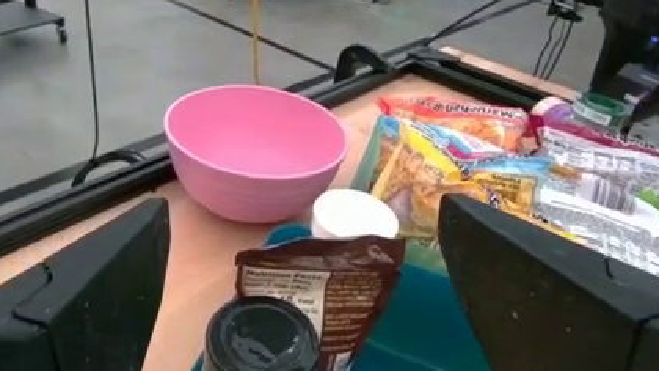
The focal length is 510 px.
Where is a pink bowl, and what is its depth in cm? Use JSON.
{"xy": [258, 142], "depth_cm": 47.8}
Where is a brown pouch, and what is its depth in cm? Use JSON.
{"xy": [334, 275], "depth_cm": 23.7}
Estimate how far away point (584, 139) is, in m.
0.398
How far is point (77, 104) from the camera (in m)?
2.406
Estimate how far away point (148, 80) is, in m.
2.726
